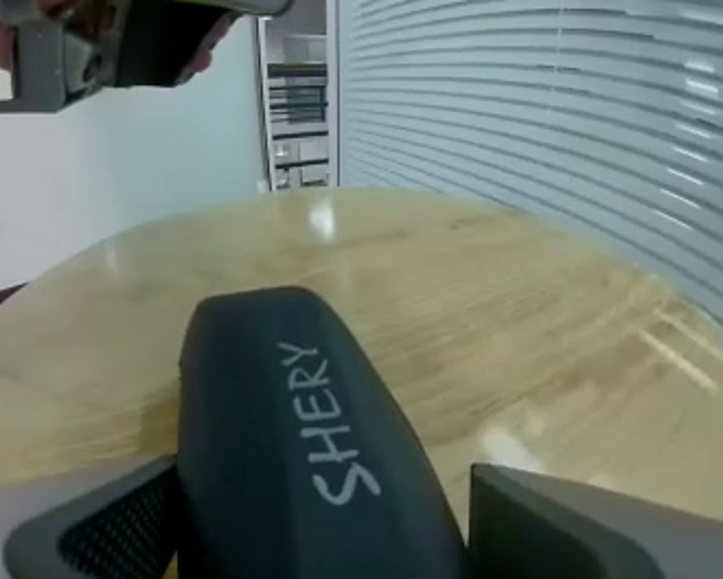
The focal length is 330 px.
[request] Which object has the greater depth, the spot at <156, 174> or the spot at <456, 382>?
A) the spot at <456, 382>
B) the spot at <156, 174>
[reply] B
[request] What's the length of the vector from the spot at <364, 134> to the spot at <150, 29>?
A) 42.2 cm
B) 105.7 cm
C) 66.8 cm
[reply] C
[request] How far back from the lens is the spot at <150, 29>?
A) 13.3 cm
B) 9.2 cm
C) 19.4 cm
[reply] A
[request] Okay, the spot at <364, 134> versus the spot at <588, 417>: which one's closer to the camera?
A) the spot at <588, 417>
B) the spot at <364, 134>
[reply] A
[request] Could you check which is nearer to the camera, the spot at <450, 301> or the spot at <364, 439>?
A) the spot at <450, 301>
B) the spot at <364, 439>
[reply] B
[request] how far between the spot at <156, 174> and the spot at <588, 417>
A) 183.4 cm
B) 115.2 cm
C) 292.1 cm
D) 72.3 cm
[reply] A
